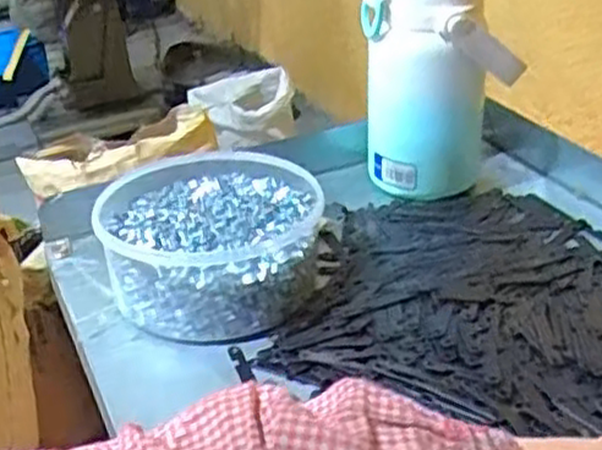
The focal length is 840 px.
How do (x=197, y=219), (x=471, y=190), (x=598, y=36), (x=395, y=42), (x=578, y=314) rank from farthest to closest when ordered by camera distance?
(x=598, y=36), (x=471, y=190), (x=395, y=42), (x=197, y=219), (x=578, y=314)

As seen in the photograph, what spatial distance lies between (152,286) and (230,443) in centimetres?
22.3

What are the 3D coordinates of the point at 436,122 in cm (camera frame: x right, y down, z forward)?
(10.4, -7.9, 65.0)

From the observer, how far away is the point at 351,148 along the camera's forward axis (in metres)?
0.726

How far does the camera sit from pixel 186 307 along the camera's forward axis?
0.512 metres

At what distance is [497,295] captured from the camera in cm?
53.6

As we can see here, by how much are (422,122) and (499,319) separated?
19.9cm

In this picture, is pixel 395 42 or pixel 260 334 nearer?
pixel 260 334

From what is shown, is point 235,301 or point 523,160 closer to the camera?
point 235,301

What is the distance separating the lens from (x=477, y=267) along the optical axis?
22.46 inches

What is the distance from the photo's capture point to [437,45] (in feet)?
2.002

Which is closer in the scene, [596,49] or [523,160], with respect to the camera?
[523,160]

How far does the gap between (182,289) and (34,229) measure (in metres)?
1.207

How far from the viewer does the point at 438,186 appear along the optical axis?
0.682 meters

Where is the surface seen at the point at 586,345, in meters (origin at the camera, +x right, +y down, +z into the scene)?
(0.159, 0.067, 0.475)

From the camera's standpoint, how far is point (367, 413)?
12.31 inches

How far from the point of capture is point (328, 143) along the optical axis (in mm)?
730

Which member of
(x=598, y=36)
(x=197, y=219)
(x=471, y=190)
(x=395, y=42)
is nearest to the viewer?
(x=197, y=219)

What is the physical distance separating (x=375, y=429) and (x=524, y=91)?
5.563ft

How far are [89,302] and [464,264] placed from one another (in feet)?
0.849

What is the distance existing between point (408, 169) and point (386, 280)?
0.438ft

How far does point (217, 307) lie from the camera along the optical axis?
51.3 cm

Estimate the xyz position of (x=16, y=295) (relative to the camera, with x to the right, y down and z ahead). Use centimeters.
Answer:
(-43.4, 10.7, 126.0)
